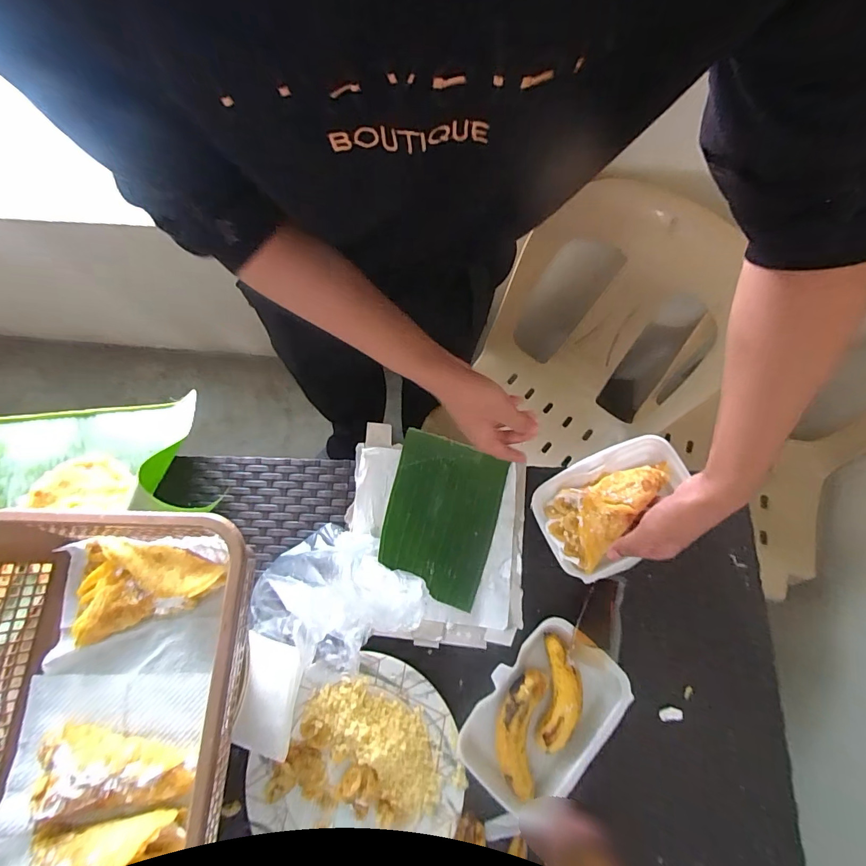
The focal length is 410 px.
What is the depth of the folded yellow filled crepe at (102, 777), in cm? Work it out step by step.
Endpoints: (30, 801), (195, 769)
Actual size ≈ 15.0 cm
Size in pixels = √((195 - 30)² + (801 - 769)²) = 168 px
Distance from the camera = focal length × actual size / size in pixels = 410 × 15.0 / 168 = 36.6 cm
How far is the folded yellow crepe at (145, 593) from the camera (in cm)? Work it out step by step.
Endpoints: (79, 585), (222, 585)
Actual size ≈ 14.3 cm
Size in pixels = 222 - 79 = 143 px
Distance from the camera = focal length × actual size / size in pixels = 410 × 14.3 / 143 = 41.0 cm
